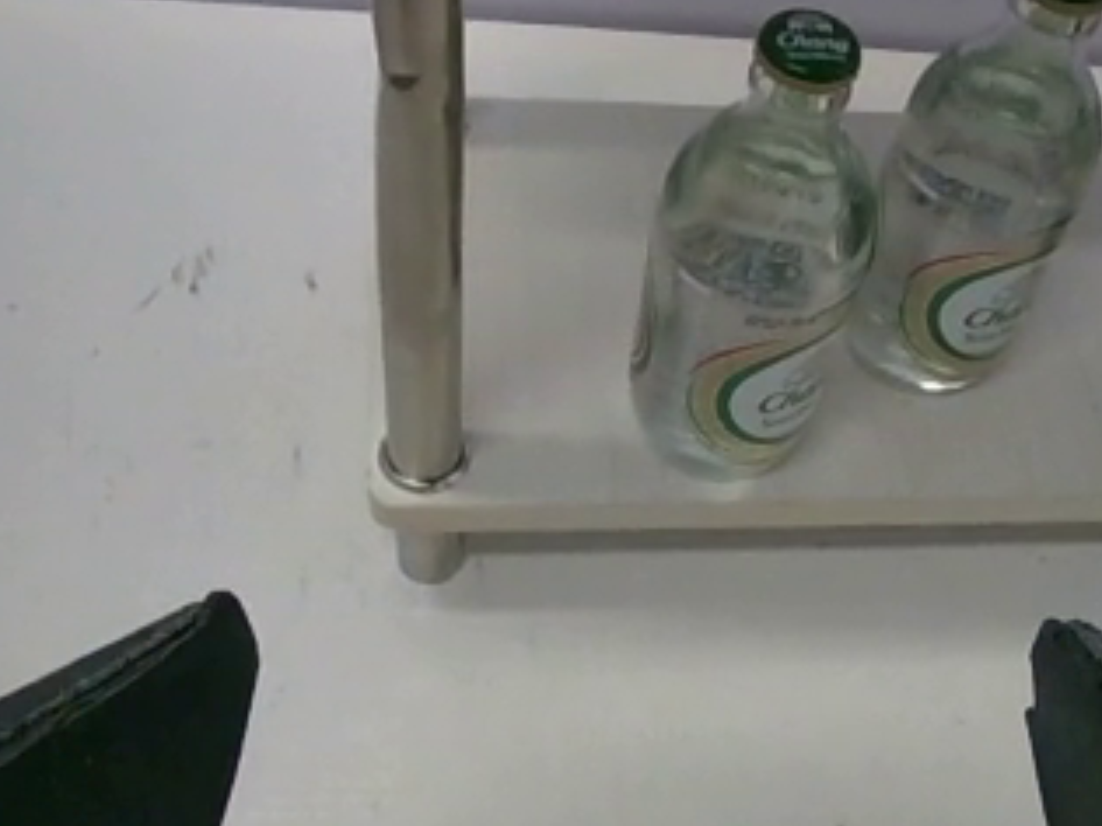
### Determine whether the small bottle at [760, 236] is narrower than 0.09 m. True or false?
True.

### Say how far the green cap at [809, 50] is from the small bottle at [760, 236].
0.052 m.

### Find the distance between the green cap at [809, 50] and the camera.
0.349 m.

